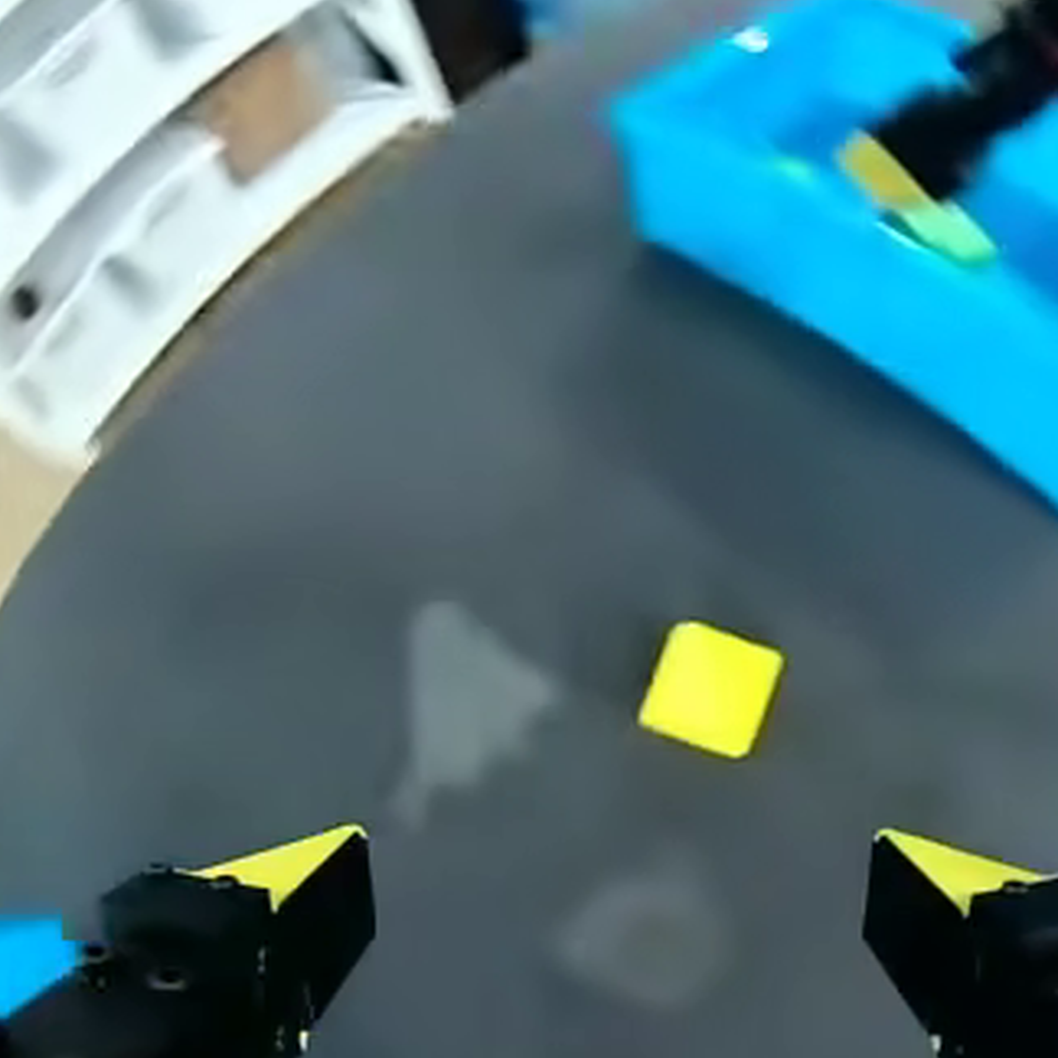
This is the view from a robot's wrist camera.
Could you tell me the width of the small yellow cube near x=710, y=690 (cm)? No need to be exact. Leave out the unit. 3
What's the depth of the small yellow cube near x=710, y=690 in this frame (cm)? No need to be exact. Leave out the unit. 19
